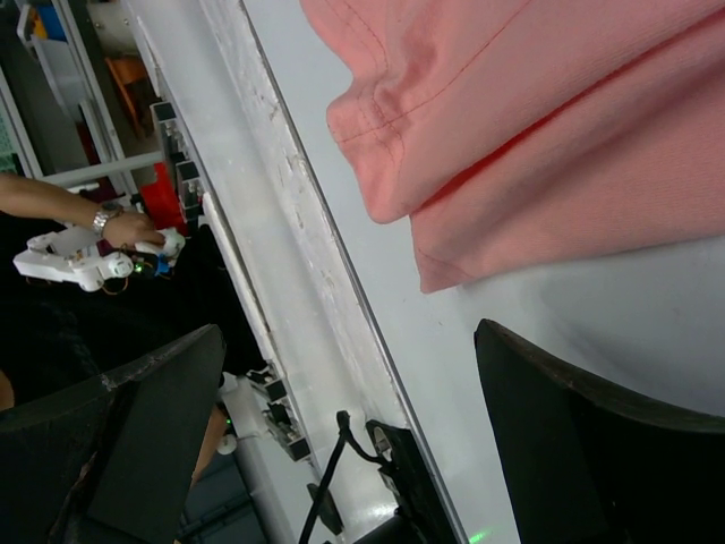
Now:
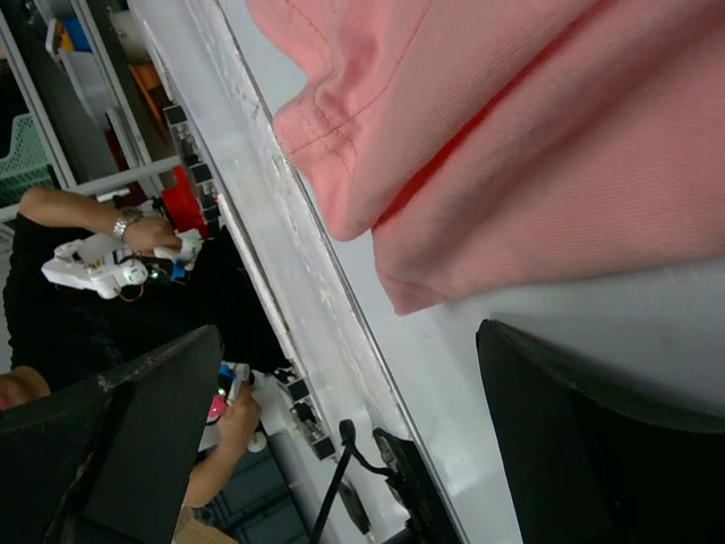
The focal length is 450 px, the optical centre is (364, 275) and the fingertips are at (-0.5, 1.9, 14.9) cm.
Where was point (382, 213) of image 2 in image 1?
[428, 198]
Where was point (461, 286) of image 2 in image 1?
[490, 265]
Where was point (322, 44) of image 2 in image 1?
[377, 48]
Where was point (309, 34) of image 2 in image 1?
[366, 38]
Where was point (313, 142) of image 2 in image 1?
[365, 133]
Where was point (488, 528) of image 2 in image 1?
[479, 509]
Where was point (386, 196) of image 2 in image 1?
[437, 182]
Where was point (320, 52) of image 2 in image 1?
[373, 55]
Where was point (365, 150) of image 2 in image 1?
[414, 143]
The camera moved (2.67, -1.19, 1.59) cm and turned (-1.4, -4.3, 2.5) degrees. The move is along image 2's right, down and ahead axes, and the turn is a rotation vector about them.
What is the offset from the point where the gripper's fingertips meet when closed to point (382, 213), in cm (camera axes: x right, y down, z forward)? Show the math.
Match in image 1: (428, 198)
Lens distortion: small
Without the rotation = (428, 198) rotated by (1.4, 4.3, -2.5) degrees = (460, 182)
Parallax in x = 460 - 382 = 78 px
Pixels from centre = 460 - 364 = 96 px
Depth = (focal length * move right - pixels from centre * move ahead) / parallax = (450 * 2.67 - 96 * 1.59) / 78 = (1201.5 - 152.64) / 78 = 1048.86 / 78 = 13.4 cm
Right of the camera = (x - centre x) * depth / focal length = (382 - 364) * 13.4 / 450 = 0.5 cm
Down from the camera = (y - centre y) * depth / focal length = (213 - 275) * 13.4 / 450 = -1.8 cm
From the fingertips = (right, down, depth) - fingertips = (0.5, -1.8, 13.4) - (-0.5, 1.9, 14.9) = (1.0, -3.7, -1.5) cm
If I closed now, would that point be between the fingertips? no
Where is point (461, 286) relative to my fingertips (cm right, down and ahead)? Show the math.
Match in image 1: (490, 265)
Lens distortion: small
Without the rotation = (490, 265) rotated by (1.4, 4.3, -2.5) degrees = (527, 247)
Parallax in x = 527 - 461 = 66 px
Pixels from centre = 527 - 364 = 163 px
Depth = (focal length * move right - pixels from centre * move ahead) / parallax = (450 * 2.67 - 163 * 1.59) / 66 = (1201.5 - 259.17) / 66 = 942.33 / 66 = 14.3 cm
Right of the camera = (x - centre x) * depth / focal length = (461 - 364) * 14.3 / 450 = 3.1 cm
Down from the camera = (y - centre y) * depth / focal length = (286 - 275) * 14.3 / 450 = 0.3 cm
From the fingertips = (right, down, depth) - fingertips = (3.1, 0.3, 14.3) - (-0.5, 1.9, 14.9) = (3.6, -1.6, -0.6) cm
If I closed now, would that point be between the fingertips? maybe
